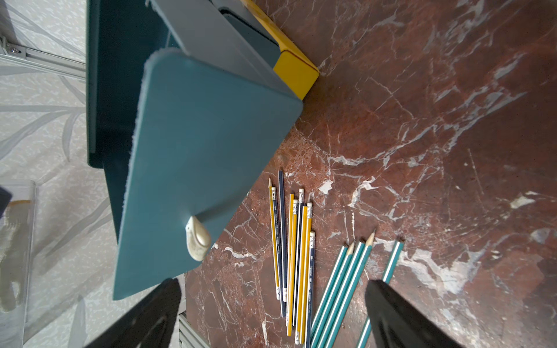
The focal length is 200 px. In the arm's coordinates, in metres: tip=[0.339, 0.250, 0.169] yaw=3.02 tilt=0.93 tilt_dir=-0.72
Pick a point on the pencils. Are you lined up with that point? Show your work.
Pencils: pixel (296, 262)
Where the gripper would land if it went straight down: (389, 228)
Offset right in the picture ≈ -0.119 m
Offset up in the picture ≈ -0.067 m
Picture right, in the arm's axes = (cos(yaw), sin(yaw)) = (cos(3.02), sin(3.02)) = (-0.993, 0.121)
Picture up, in the arm's axes = (-sin(yaw), cos(yaw)) = (-0.121, -0.993)
Move = offset right × picture right + offset up × picture up = -0.119 × (-0.993, 0.121) + (-0.067) × (-0.121, -0.993) = (0.126, 0.052) m
New position = tip + move = (0.339, 0.250) + (0.126, 0.052) = (0.465, 0.302) m
Distance to move = √(0.126² + 0.052²) = 0.136 m
Lined up (within 0.02 m)? 0.136 ≥ 0.02, so no
